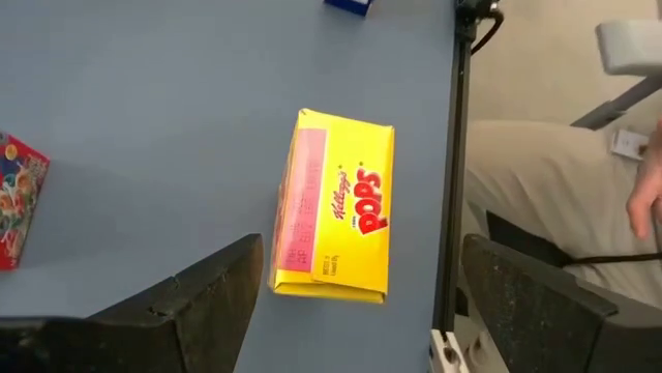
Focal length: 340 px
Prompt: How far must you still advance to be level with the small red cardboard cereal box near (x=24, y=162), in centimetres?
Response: Approximately 8.8 centimetres.

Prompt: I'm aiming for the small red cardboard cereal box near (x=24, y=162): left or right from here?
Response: It's left for the small red cardboard cereal box near (x=24, y=162).

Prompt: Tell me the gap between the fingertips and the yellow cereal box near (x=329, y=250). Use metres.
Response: Looks like 0.012 metres.

